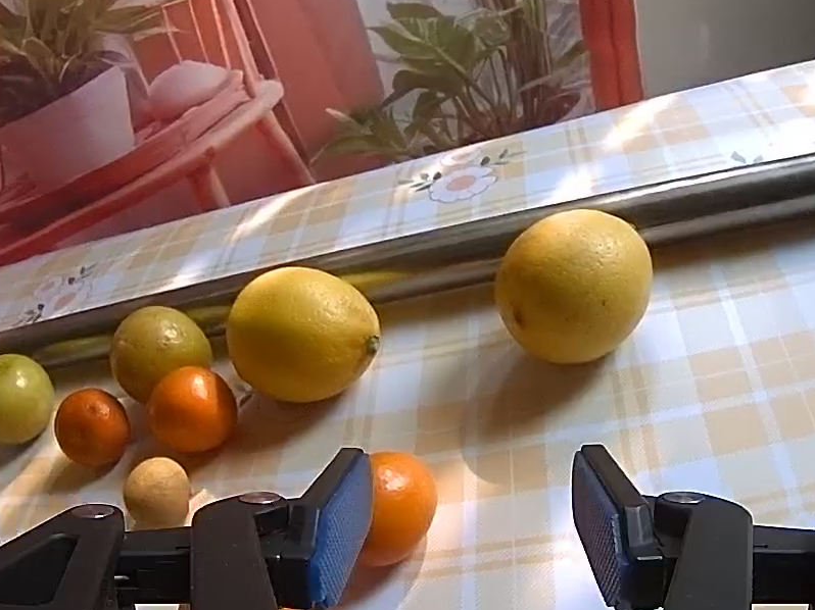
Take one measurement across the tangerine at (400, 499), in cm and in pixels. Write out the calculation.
Physical span ~ 3.5 cm
Endpoints: (394, 563), (406, 453)
Apparent span = sqrt((406 - 394)**2 + (563 - 453)**2) = 111 px
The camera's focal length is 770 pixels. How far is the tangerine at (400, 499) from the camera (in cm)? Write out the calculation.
Depth = focal length * physical span / apparent span = 770 * 3.5 / 111 = 24.3 cm
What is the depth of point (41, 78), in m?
0.617
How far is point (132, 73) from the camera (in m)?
0.666
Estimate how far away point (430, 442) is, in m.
0.278
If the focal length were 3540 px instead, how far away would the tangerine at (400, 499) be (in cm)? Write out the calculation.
Depth = focal length * physical span / apparent span = 3540 * 3.5 / 111 = 111.6 cm
